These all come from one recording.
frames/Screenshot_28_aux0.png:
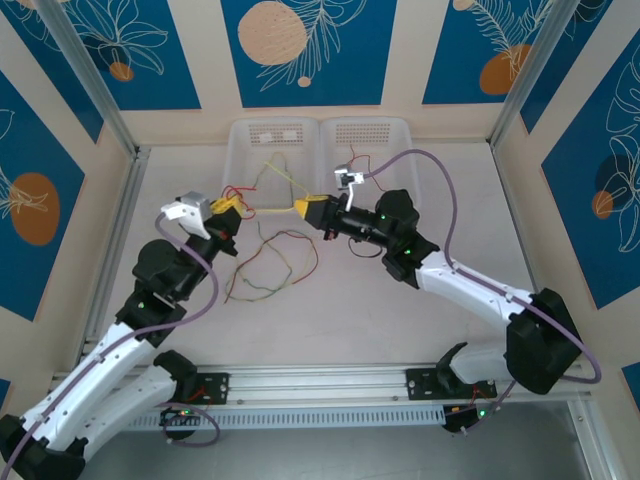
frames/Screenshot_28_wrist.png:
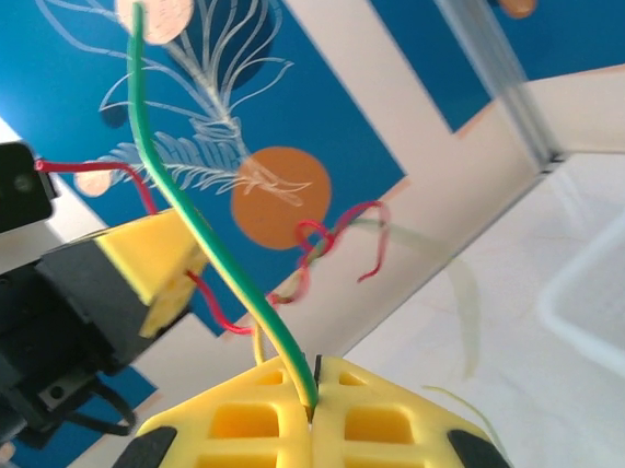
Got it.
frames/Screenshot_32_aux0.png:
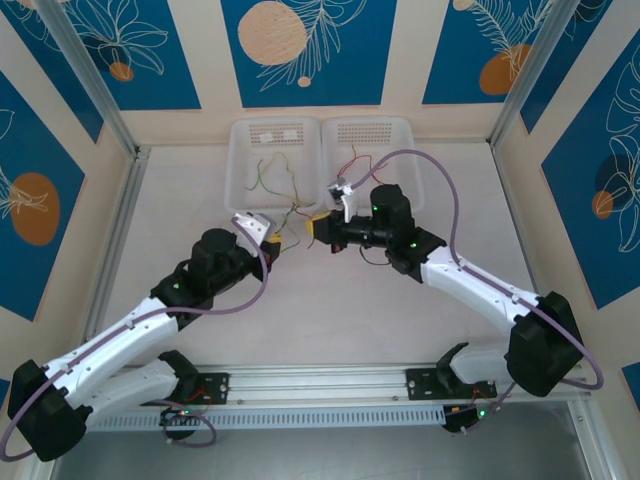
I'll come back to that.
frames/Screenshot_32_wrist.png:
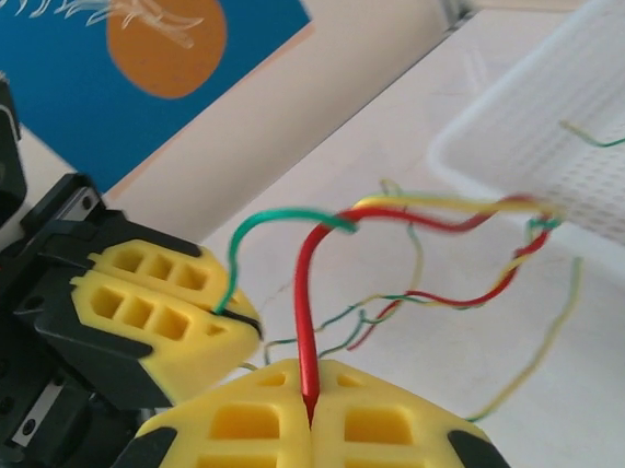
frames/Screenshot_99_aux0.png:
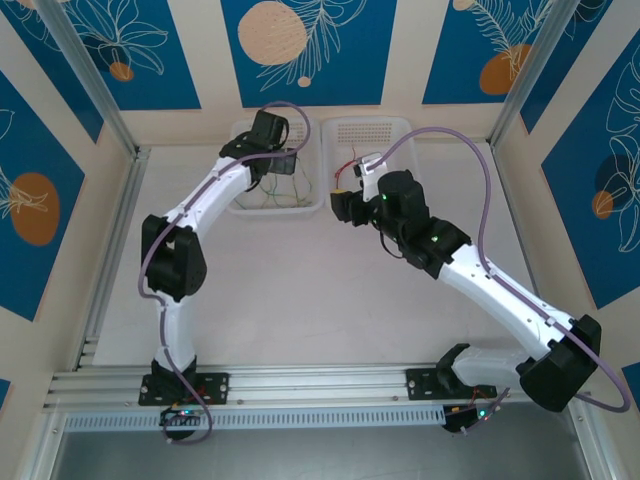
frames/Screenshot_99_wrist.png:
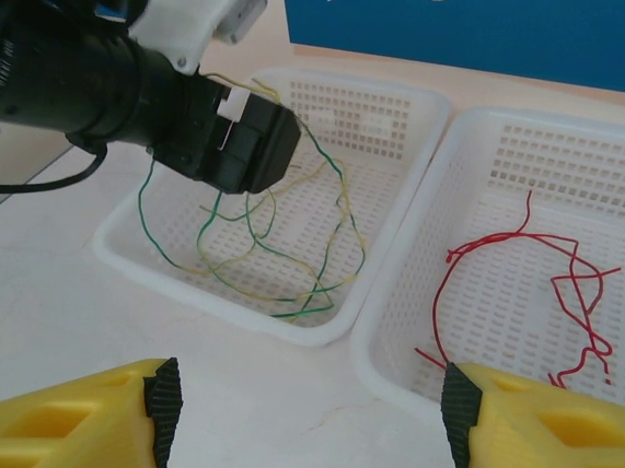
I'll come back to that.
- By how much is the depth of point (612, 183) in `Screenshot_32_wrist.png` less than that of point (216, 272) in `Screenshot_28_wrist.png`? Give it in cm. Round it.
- 30 cm
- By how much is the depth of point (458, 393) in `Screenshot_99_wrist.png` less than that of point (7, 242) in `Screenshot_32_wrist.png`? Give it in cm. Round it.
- 8 cm
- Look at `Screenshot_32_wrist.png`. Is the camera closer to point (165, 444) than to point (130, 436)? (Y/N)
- Y
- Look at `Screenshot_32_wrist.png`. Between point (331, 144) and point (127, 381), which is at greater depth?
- Point (331, 144)
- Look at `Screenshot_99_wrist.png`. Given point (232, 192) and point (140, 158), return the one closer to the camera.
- Point (232, 192)
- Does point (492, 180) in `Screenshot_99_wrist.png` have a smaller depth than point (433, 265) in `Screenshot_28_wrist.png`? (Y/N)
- Y
